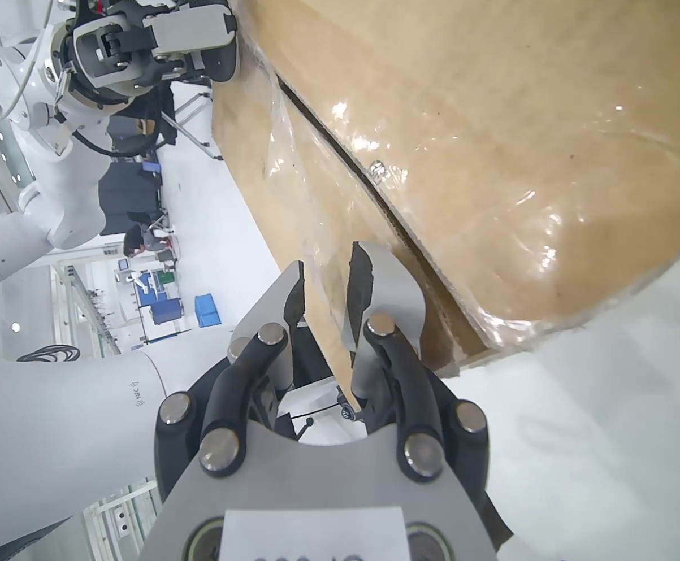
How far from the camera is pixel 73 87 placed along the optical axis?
17.8 centimetres

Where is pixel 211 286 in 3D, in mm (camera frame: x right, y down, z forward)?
(-1552, 65, 3151)

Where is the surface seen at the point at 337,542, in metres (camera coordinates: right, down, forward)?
(0.000, 0.045, 0.046)

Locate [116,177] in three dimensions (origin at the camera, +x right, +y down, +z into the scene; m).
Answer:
(-3.087, -1.410, 3.388)

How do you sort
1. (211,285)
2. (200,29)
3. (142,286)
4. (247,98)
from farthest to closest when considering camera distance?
(142,286)
(211,285)
(247,98)
(200,29)

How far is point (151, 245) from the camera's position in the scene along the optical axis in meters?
4.149

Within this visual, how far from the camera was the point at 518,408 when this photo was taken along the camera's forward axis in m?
0.254

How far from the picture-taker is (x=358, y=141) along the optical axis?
113mm

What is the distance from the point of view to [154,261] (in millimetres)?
4320

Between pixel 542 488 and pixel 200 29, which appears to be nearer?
pixel 200 29

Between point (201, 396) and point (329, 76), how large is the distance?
5.37 inches

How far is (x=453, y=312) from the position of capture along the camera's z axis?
10.5 centimetres

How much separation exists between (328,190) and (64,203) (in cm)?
46.5

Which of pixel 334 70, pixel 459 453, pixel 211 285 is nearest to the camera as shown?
pixel 459 453

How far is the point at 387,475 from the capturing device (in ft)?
0.184

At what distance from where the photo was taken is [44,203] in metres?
0.356

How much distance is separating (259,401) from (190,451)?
0.75 inches

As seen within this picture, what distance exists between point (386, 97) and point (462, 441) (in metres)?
0.113

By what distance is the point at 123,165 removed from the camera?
3.354 m

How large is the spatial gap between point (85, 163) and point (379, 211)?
40.4 cm

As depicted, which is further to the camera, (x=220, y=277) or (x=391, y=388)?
(x=220, y=277)

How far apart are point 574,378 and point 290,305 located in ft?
0.787
